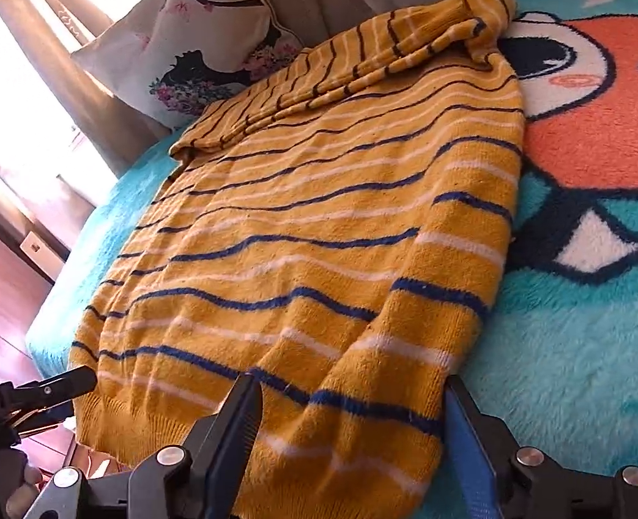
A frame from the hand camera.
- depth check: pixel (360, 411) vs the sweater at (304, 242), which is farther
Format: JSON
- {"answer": "sweater at (304, 242)"}
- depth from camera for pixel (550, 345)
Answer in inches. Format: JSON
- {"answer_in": 4.1}
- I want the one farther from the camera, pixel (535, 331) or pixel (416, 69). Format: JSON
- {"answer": "pixel (416, 69)"}
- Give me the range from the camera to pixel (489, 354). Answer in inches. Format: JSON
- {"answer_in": 4.6}
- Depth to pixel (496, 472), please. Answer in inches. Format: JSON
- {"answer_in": 2.5}
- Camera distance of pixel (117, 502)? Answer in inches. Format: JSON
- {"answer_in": 2.3}
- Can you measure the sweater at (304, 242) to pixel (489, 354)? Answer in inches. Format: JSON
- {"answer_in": 4.4}
